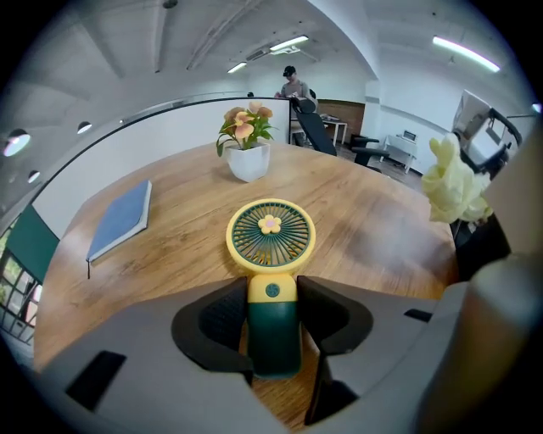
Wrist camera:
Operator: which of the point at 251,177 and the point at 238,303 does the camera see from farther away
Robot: the point at 251,177
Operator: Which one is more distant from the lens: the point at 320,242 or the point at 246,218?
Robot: the point at 320,242
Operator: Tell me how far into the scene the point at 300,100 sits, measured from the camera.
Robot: 78.4 cm
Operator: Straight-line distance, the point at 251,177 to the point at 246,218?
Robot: 15.5 cm
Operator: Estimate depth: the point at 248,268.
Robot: 9.6 cm
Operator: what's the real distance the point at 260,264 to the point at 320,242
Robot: 8.3 cm
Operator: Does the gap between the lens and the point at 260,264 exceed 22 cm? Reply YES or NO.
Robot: NO
